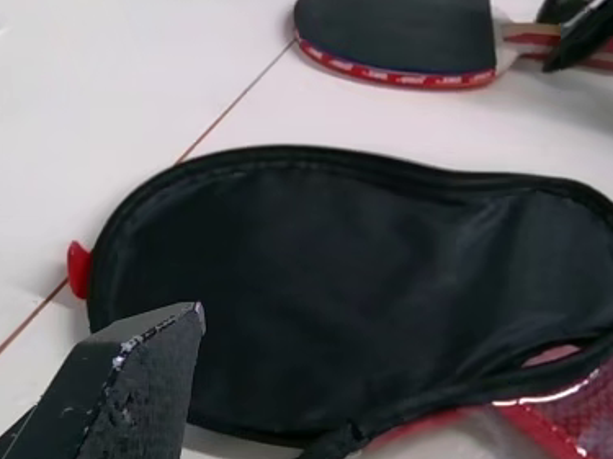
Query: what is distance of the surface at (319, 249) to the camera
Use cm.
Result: 30
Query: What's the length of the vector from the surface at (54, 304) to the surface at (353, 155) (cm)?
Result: 17
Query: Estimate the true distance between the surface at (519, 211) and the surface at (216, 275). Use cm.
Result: 16
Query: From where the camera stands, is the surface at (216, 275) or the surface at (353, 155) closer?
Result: surface at (216, 275)
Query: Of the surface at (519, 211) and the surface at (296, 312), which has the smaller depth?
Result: surface at (296, 312)
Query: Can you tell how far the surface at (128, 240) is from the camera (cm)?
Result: 30
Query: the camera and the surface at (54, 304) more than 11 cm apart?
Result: yep
